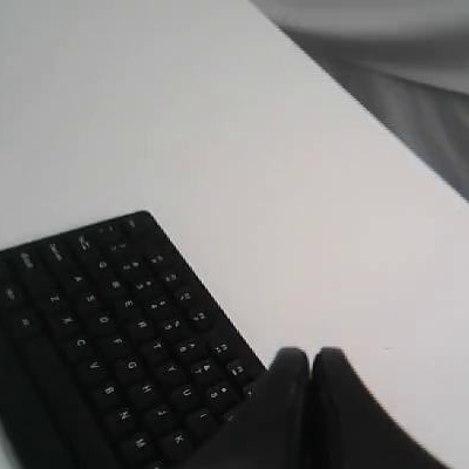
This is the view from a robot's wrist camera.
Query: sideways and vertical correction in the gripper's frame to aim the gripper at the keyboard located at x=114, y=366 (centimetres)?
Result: 11.3 centimeters to the left and 10.9 centimeters down
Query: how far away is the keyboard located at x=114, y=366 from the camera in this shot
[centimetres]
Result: 35.0 centimeters
